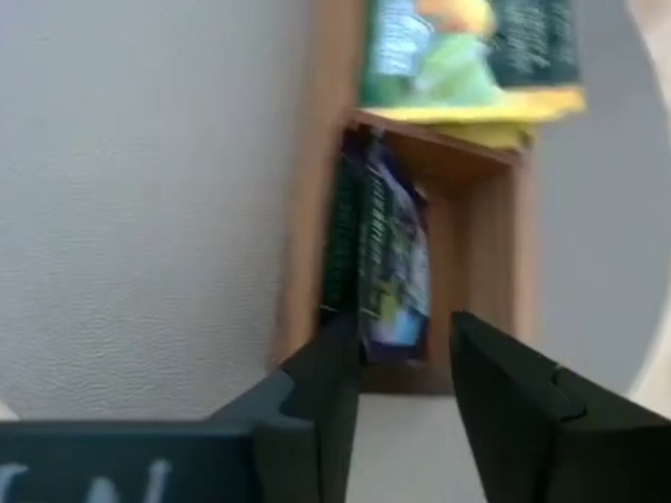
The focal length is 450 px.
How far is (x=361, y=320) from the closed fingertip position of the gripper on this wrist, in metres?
0.014

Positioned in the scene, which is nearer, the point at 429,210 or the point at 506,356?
the point at 506,356

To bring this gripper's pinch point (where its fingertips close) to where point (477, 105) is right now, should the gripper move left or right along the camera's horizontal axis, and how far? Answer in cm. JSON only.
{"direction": "right", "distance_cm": 2.9}

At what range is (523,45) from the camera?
148 millimetres

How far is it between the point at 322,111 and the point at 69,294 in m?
0.099

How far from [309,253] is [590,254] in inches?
6.73

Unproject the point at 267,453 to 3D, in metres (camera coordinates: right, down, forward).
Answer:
(-0.006, 0.018, 0.039)

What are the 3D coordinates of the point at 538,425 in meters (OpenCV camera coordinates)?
(0.028, 0.024, 0.060)

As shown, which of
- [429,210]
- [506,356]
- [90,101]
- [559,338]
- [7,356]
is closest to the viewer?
[506,356]

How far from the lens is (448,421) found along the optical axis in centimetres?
18.2

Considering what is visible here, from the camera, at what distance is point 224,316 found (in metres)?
0.162

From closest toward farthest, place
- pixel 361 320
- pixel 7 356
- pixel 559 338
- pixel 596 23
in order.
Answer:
1. pixel 361 320
2. pixel 7 356
3. pixel 559 338
4. pixel 596 23

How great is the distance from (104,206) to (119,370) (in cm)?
5.5

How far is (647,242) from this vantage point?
245 mm

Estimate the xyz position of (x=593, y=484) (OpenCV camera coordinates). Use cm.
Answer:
(2.9, 2.6, 4.8)

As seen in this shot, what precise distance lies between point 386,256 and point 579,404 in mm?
80

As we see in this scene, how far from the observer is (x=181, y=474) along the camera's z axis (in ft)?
0.117

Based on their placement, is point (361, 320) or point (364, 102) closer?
point (361, 320)

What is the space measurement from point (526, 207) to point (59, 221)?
157 millimetres

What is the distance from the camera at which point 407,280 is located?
145 millimetres

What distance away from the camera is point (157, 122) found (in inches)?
6.61

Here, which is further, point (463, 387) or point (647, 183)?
point (647, 183)

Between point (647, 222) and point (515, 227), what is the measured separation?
5.98 inches

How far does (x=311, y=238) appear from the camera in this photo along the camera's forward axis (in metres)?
0.133

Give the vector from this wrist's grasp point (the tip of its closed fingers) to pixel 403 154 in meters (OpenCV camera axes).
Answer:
(0.006, -0.054, 0.049)

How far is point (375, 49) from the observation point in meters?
0.154

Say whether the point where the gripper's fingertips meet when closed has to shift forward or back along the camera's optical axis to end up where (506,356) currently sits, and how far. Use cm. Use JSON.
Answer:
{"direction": "back", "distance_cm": 3.3}
